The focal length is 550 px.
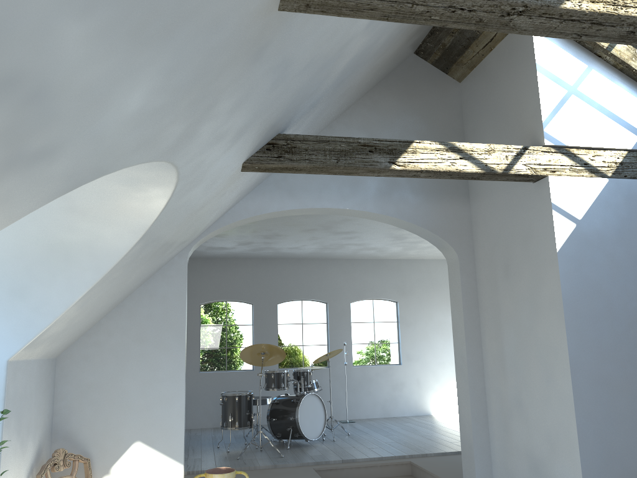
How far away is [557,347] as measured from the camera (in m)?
4.15

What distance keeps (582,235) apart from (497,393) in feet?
5.42

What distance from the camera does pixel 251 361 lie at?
758 cm

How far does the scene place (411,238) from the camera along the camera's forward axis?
28.4 feet

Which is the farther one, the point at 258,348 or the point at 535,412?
the point at 258,348

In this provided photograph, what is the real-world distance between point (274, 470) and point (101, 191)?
4.40m

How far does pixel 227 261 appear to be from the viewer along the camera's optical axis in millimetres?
10052

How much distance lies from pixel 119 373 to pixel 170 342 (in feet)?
1.54

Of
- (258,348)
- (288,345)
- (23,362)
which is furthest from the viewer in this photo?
(288,345)

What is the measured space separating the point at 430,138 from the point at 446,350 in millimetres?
6094

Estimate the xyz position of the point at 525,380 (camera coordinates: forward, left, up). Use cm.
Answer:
(454, -170, -117)

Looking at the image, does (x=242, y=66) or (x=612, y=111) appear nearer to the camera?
(x=242, y=66)

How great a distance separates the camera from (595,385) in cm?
401

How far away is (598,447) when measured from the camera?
393cm

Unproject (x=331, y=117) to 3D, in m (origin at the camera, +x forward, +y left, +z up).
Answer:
(5.09, -0.12, 1.12)

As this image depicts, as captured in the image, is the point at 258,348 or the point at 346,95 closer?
the point at 346,95

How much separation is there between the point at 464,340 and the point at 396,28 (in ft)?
9.48

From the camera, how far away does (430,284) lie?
1079 cm

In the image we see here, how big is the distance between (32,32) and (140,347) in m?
3.80

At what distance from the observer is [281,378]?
24.9 ft

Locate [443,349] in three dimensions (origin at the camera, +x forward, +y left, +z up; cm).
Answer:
(1059, -239, -212)

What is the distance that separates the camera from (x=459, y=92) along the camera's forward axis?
573 centimetres

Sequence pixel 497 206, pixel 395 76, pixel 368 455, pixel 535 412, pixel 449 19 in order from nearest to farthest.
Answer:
pixel 449 19 < pixel 535 412 < pixel 497 206 < pixel 395 76 < pixel 368 455
